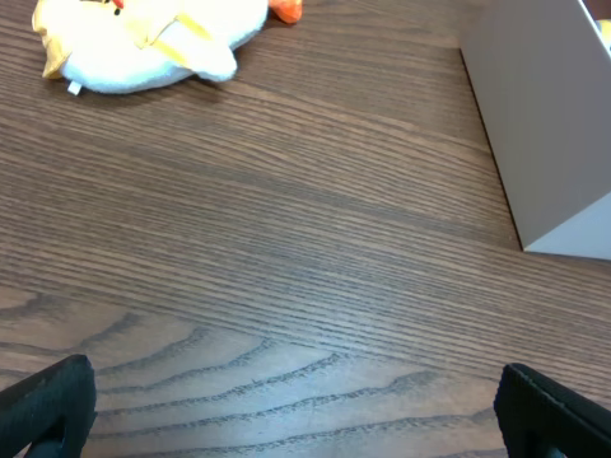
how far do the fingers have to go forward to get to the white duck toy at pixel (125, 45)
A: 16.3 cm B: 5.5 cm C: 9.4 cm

A

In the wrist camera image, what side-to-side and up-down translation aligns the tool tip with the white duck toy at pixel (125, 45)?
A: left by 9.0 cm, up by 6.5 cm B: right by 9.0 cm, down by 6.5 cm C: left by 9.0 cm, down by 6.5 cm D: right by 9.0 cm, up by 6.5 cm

A

